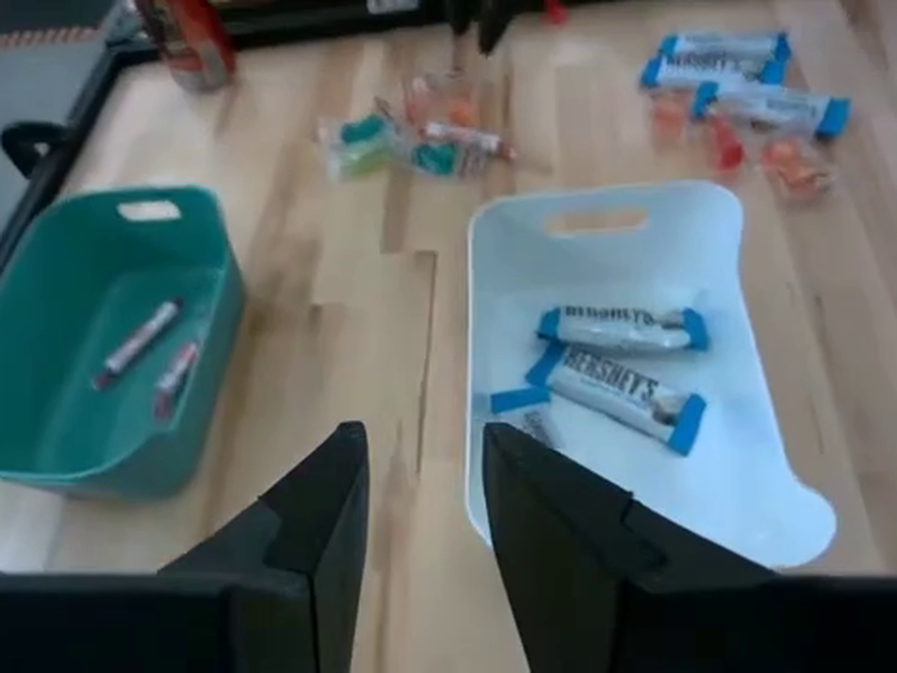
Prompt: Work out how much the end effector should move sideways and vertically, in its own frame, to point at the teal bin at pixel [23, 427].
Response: 0.240 m left, 0.132 m down

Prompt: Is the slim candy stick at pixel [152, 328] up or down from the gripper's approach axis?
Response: Down

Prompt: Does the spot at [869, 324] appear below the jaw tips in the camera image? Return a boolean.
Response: False

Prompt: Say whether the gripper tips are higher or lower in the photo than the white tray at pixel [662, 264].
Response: Lower

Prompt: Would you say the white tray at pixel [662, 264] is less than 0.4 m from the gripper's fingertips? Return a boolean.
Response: True

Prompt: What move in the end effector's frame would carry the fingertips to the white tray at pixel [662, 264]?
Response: 0.162 m right, 0.024 m down, 0.257 m forward

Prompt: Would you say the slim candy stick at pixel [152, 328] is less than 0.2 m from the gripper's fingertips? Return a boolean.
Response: False

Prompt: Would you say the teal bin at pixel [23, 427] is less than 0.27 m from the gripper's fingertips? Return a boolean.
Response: False

